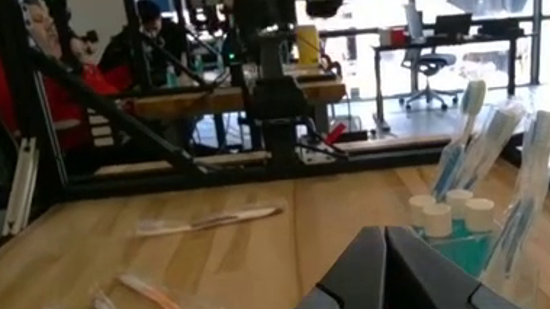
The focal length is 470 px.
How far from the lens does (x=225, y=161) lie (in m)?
0.832

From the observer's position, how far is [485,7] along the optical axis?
412.3 centimetres

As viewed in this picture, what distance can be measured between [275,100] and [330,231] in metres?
0.247

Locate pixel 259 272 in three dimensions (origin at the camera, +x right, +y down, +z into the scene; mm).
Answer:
(-15, 122, 495)

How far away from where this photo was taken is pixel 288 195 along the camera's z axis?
27.49 inches

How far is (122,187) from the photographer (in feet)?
2.568

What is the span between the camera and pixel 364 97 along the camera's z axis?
4122 mm

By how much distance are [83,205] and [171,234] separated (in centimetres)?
21.7

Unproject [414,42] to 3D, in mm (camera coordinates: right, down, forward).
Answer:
(1130, -906, 3739)

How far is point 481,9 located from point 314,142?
13.137 feet

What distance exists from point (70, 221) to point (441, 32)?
3599mm

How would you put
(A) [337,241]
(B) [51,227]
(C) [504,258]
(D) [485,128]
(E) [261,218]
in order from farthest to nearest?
(B) [51,227]
(E) [261,218]
(A) [337,241]
(D) [485,128]
(C) [504,258]

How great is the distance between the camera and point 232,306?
1.443 feet

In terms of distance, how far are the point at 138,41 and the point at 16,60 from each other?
1286 millimetres

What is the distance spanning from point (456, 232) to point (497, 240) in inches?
1.23

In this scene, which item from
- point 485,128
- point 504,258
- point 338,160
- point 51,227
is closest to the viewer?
point 504,258

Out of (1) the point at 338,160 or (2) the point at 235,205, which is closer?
(2) the point at 235,205

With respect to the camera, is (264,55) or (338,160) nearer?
(264,55)

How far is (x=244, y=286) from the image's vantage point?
0.473 m

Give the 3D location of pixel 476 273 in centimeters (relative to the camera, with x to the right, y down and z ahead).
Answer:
(15.8, 9.4, 35.0)

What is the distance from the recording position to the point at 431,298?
0.068 m

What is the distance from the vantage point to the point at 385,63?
398.5 cm

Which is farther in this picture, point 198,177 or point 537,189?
point 198,177
